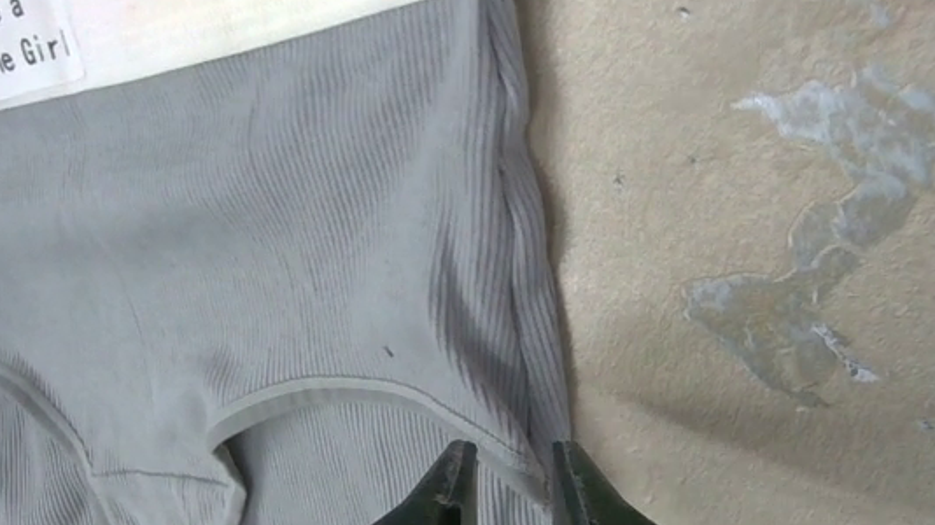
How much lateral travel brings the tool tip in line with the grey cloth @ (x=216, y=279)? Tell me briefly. 8.3 cm to the left.
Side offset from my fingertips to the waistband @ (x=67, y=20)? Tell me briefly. 11.7 cm to the left, approximately.
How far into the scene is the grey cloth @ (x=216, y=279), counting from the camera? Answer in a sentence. That's 21.1 cm.
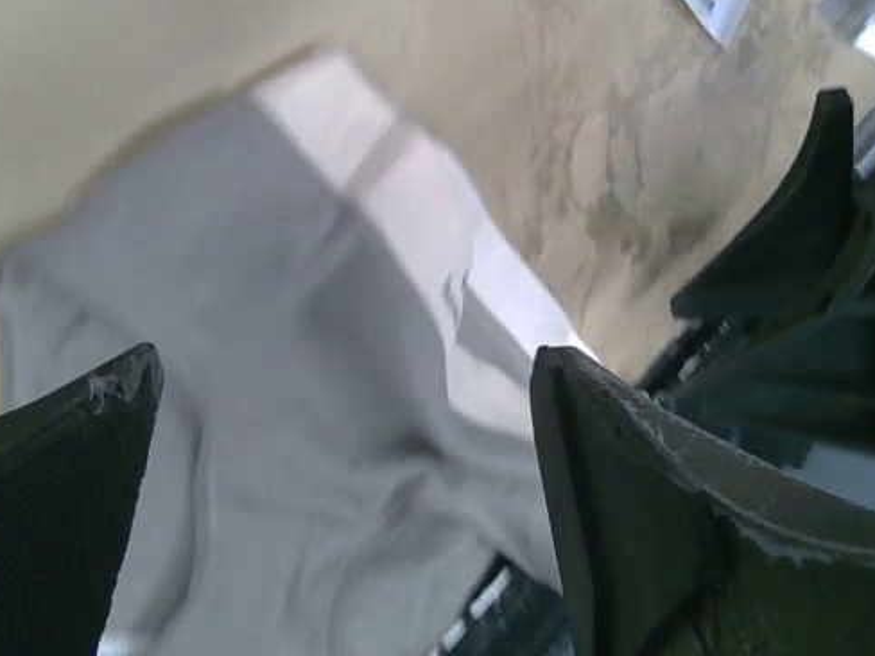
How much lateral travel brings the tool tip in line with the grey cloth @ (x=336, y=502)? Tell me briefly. 1.9 cm to the left.
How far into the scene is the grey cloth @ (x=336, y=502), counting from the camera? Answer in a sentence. That's 31.2 cm.
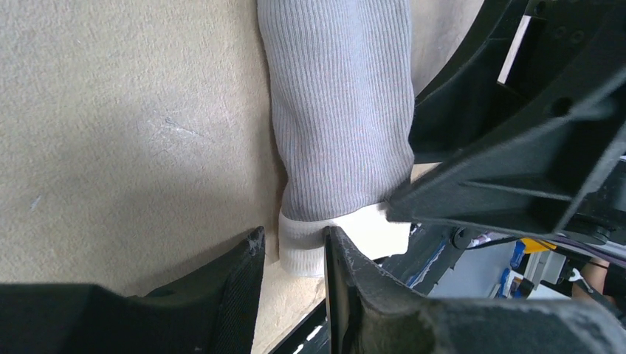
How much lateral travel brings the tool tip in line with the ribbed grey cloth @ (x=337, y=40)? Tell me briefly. 1.5 cm to the right.
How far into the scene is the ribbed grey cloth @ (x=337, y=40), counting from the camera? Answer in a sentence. That's 11.3 cm.
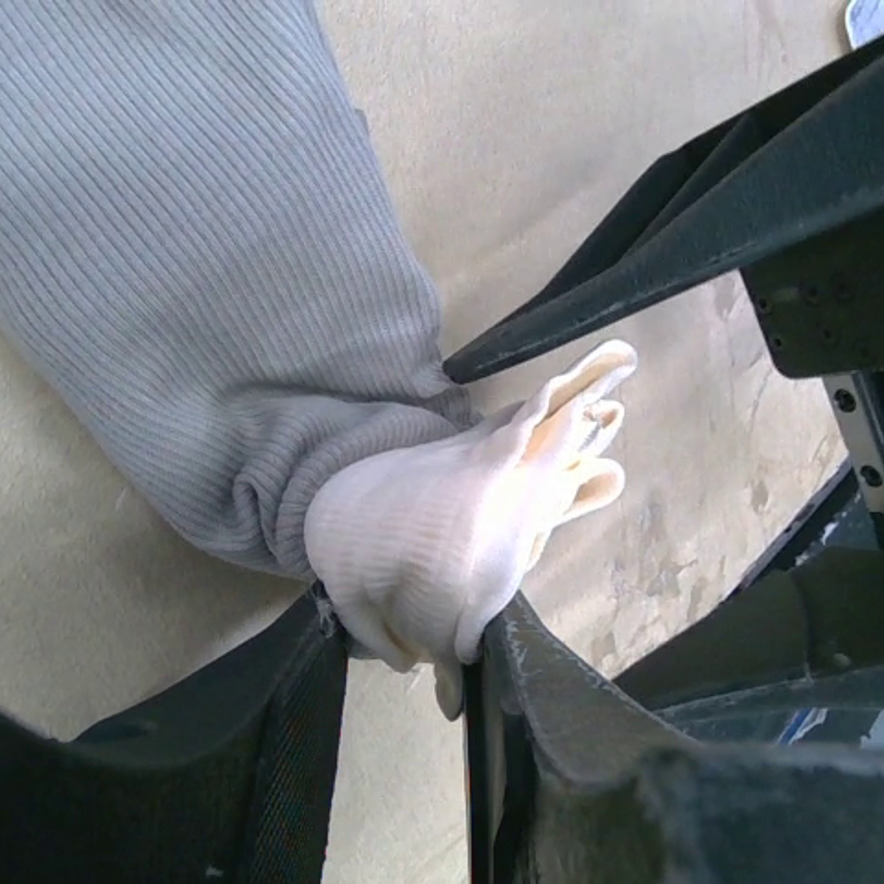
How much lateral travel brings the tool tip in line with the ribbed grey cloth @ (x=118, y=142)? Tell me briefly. 4.6 cm to the left.
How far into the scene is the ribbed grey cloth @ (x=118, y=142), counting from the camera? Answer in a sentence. That's 12.2 cm.
